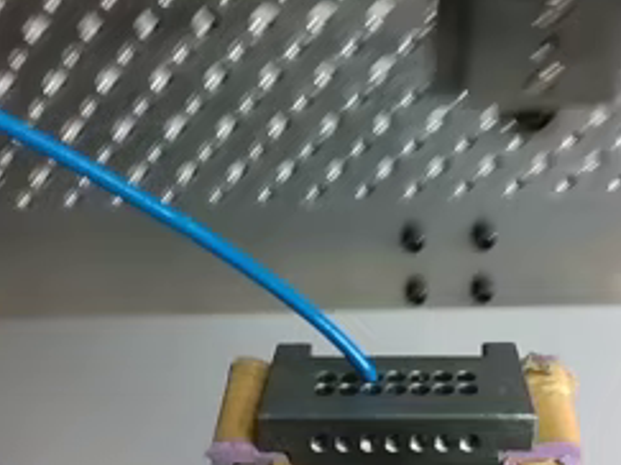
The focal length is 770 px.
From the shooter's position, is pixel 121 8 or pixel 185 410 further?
pixel 185 410

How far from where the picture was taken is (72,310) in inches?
14.43

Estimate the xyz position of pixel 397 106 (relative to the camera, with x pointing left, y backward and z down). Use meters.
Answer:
(-0.033, -0.295, -0.048)

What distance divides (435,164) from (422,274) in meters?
0.058

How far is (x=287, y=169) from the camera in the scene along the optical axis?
32.0 cm

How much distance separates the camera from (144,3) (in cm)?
28.8

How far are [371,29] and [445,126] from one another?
0.157ft

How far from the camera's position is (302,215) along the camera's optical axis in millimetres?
332

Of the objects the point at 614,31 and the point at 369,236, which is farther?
the point at 369,236

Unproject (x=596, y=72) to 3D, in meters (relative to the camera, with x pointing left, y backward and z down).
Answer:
(-0.094, -0.249, -0.053)

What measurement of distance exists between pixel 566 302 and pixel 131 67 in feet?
0.699

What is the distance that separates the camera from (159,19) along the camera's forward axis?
29.1 centimetres

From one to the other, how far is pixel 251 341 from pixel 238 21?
0.148m

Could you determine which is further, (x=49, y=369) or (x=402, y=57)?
(x=49, y=369)

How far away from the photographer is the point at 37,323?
37.6 cm

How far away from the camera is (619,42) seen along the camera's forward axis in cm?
24.3

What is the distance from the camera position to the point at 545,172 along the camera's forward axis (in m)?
0.308

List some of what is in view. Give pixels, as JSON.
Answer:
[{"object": "connector", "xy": [394, 438]}]
